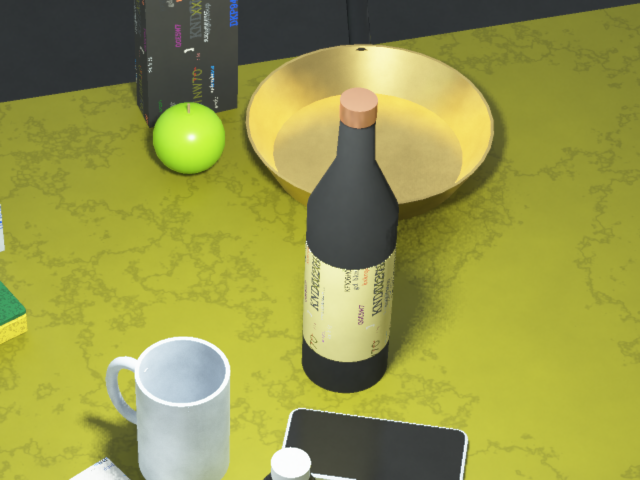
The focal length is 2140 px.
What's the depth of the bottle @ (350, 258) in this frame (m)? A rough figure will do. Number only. 1.8
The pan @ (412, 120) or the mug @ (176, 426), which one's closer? mug
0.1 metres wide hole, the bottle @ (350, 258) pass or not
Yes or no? yes
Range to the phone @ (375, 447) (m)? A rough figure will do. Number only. 1.8
